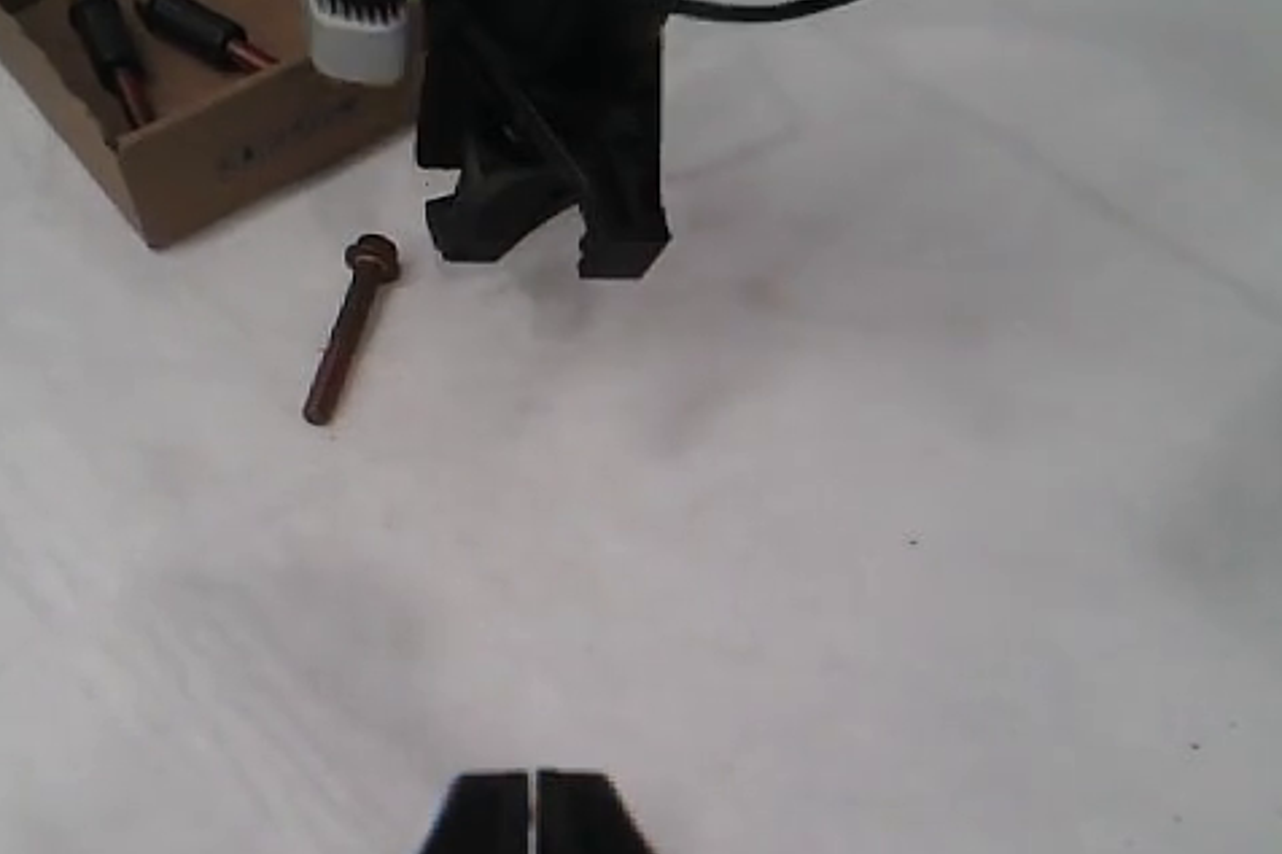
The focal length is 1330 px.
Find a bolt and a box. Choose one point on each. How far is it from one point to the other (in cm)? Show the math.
Bolt: at (348, 332), depth ≈ 43.9 cm
Box: at (232, 160), depth ≈ 45.3 cm
Difference in the image plane ≈ 7.3 cm
Depth difference = 45.3 − 43.9 = 1.4 cm
Straight-line distance = √(difference in the image plane² + depth difference²) = √(7.3² + 1.4²) = 7.4 cm
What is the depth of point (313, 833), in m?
0.371
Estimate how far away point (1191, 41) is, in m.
0.514
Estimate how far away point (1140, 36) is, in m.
0.515
